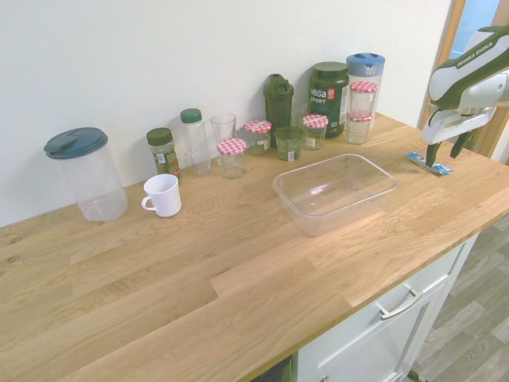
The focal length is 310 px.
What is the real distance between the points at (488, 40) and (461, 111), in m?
0.248
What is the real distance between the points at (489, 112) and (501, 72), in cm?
33.7
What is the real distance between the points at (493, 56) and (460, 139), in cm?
39.6
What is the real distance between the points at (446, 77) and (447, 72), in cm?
1.1
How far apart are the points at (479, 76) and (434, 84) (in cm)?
10.7
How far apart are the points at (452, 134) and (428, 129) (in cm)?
7.4
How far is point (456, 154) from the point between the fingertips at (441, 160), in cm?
4.2
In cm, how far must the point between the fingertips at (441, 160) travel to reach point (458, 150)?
4.8
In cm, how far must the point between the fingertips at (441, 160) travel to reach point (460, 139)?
6.9
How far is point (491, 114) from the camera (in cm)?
78.8
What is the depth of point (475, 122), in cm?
78.6
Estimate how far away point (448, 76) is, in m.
0.600
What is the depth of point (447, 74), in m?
0.604
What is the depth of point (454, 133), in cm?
78.2
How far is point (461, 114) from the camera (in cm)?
74.6
